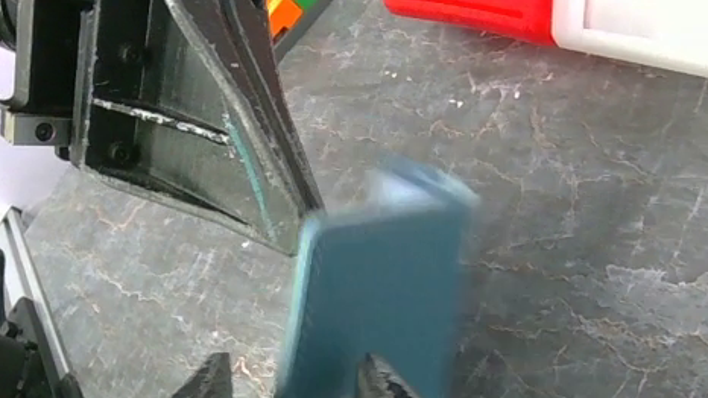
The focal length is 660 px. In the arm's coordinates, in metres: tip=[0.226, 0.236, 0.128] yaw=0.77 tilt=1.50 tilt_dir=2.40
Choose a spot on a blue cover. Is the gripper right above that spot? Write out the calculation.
Blue cover: at (377, 274)
Where the gripper would land: (293, 364)
Error right in the image ≈ 0.019 m
Error up in the image ≈ 0.022 m
Image right, in the arm's axes = (cos(yaw), sin(yaw)) = (cos(0.77), sin(0.77)) = (0.718, 0.696)
Image up, in the arm's axes = (-sin(yaw), cos(yaw)) = (-0.696, 0.718)
Move = error right × image right + error up × image up = 0.019 × (0.718, 0.696) + 0.022 × (-0.696, 0.718) = (-0.002, 0.029) m
Goal = tip + move = (0.226, 0.236) + (-0.002, 0.029) = (0.224, 0.265) m
Distance to move = √((-0.002)² + 0.029²) = 0.029 m
Lined up (within 0.02 m)? 0.029 ≥ 0.02, so no
